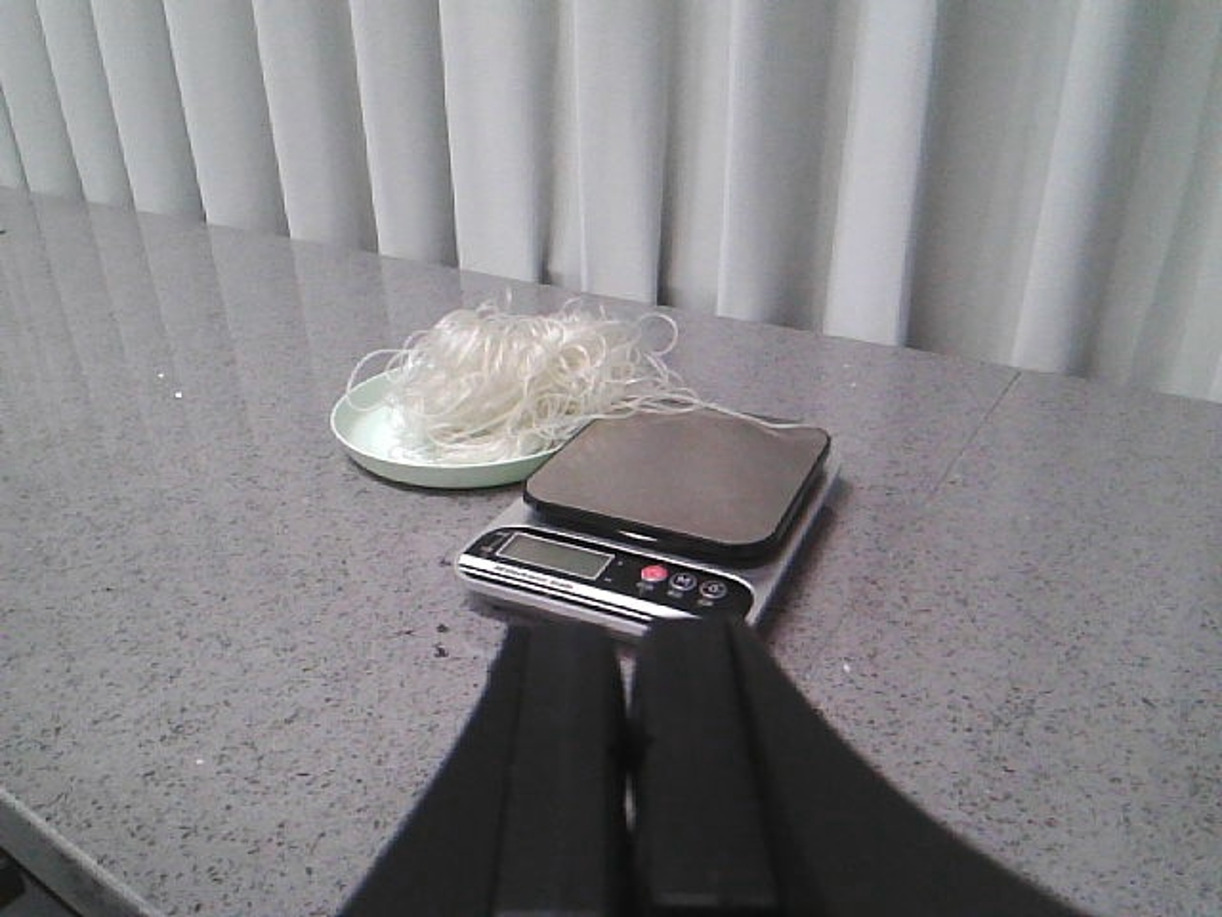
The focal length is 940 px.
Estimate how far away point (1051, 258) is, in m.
0.692
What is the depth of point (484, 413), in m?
0.570
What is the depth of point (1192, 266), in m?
0.657
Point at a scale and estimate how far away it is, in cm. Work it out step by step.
Position in the image: (659, 516)
Opposite edges: (472, 539), (818, 510)
Size in pixels = √((818 − 472)² + (539 − 510)²) = 347 px
Actual size ≈ 17.9 cm
Distance = focal length × actual size ÷ size in pixels = 940 × 17.9 ÷ 347 = 48.5 cm
